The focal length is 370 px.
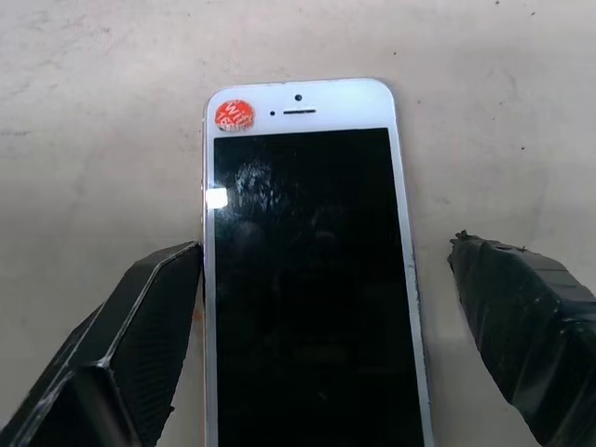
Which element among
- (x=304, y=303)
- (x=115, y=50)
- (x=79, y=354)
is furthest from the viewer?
(x=115, y=50)

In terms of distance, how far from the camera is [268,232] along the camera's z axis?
9.7cm

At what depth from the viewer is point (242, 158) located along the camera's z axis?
10.1 centimetres

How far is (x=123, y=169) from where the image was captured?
10.7 cm

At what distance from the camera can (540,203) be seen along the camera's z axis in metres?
0.103

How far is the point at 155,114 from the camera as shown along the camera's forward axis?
111 mm

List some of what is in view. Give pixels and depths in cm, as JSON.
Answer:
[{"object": "round red sticker", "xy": [234, 115], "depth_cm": 10.5}]

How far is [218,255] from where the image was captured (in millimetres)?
96

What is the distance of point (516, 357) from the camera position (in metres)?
0.069

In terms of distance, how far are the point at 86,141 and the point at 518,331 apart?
120 millimetres

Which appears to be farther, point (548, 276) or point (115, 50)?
point (115, 50)

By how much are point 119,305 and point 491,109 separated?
0.366ft

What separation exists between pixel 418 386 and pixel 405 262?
30mm

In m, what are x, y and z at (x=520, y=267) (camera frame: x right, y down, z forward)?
(0.044, 0.009, 0.071)

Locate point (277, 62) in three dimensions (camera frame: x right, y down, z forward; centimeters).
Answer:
(-0.5, -5.0, 11.4)

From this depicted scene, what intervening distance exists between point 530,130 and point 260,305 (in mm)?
93

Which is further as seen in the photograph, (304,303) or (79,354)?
(304,303)

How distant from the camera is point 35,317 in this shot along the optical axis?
9.8 centimetres
